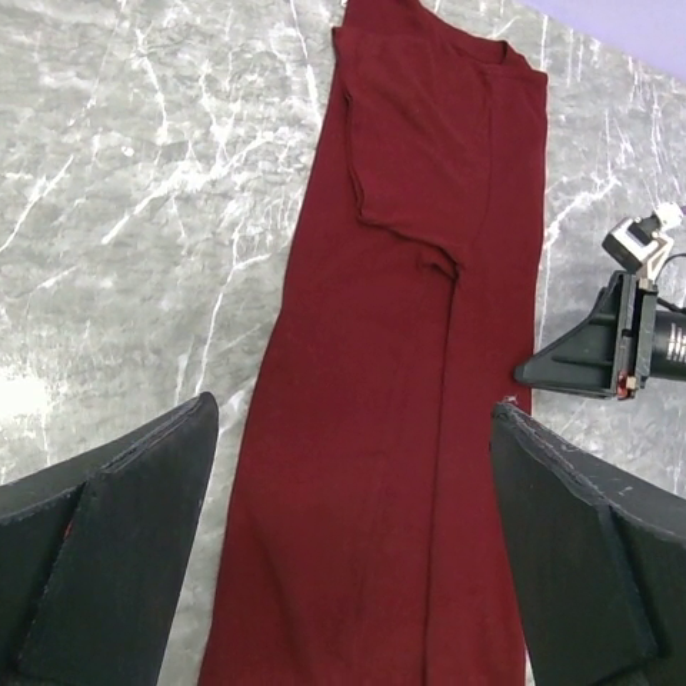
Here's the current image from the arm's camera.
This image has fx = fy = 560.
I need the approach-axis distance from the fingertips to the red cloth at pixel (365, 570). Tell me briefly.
Looks like 4.6 cm.
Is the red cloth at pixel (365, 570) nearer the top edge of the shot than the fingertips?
No.
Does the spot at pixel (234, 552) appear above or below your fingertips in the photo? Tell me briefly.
The spot at pixel (234, 552) appears below the fingertips in the photo.
